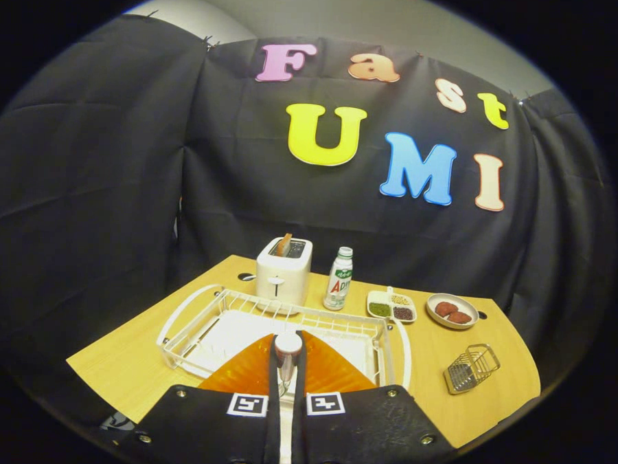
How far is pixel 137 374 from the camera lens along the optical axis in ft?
0.737

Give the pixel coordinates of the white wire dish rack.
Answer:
[189,320]

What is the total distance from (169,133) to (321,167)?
0.661 m

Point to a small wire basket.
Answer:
[471, 369]

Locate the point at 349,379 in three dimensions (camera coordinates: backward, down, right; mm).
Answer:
(-80, 76, 20)

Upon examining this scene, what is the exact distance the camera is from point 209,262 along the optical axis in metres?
0.923

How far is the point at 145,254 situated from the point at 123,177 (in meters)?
0.364

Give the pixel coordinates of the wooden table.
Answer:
(120,369)

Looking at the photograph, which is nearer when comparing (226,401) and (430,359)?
(226,401)

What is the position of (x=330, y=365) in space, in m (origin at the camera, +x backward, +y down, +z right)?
(-0.094, 0.076, 0.012)

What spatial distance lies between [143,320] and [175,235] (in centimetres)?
59.0

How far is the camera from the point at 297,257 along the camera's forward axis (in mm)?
535

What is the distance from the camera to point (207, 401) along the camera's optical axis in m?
0.053

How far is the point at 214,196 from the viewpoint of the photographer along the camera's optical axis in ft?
2.852

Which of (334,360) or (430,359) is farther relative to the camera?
(430,359)

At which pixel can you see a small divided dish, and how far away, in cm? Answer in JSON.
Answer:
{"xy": [391, 307], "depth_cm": 58.0}

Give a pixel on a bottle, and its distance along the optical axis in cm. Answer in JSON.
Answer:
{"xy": [338, 280], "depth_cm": 53.6}

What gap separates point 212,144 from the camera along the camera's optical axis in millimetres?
833

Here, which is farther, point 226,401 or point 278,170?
point 278,170

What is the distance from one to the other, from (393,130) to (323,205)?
0.475 metres

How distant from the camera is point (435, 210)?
835 millimetres

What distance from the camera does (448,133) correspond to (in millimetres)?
767

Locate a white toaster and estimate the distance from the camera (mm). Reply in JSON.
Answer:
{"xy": [284, 272], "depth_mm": 479}
